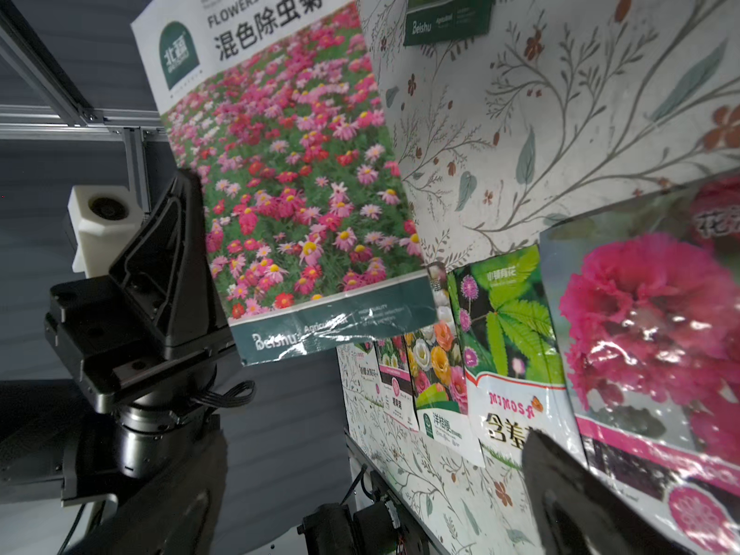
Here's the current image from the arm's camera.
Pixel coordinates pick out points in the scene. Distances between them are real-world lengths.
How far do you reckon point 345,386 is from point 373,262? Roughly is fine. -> Around 63 centimeters, point to point.
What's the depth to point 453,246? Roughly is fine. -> It's 27 centimeters away.
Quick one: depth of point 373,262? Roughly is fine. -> The depth is 12 centimeters.
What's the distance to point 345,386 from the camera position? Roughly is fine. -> About 71 centimeters.
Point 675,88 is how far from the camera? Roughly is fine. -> Roughly 12 centimeters from the viewpoint.
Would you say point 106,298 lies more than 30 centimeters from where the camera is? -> Nope.
